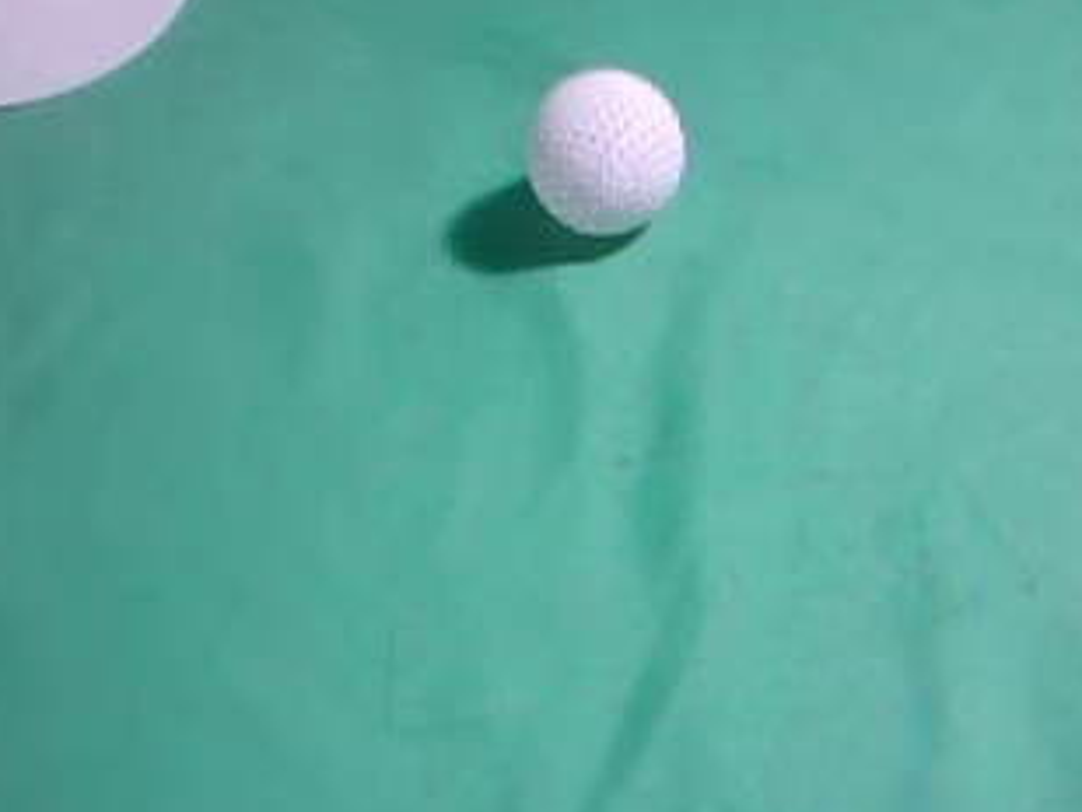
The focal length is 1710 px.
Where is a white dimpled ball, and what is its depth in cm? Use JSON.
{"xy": [607, 134], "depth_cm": 42.7}
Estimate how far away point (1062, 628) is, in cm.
35.4
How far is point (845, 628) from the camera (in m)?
0.365
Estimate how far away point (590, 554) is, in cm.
39.1
